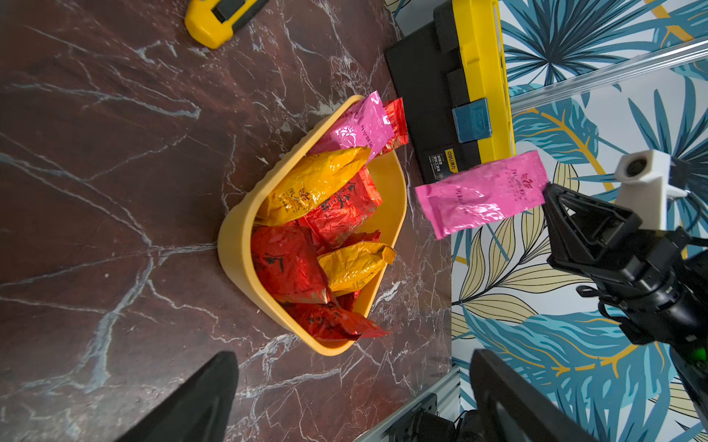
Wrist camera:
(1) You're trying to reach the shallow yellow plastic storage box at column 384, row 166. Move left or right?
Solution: right
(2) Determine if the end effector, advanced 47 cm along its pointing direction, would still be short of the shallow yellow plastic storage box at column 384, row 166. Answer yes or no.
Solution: no
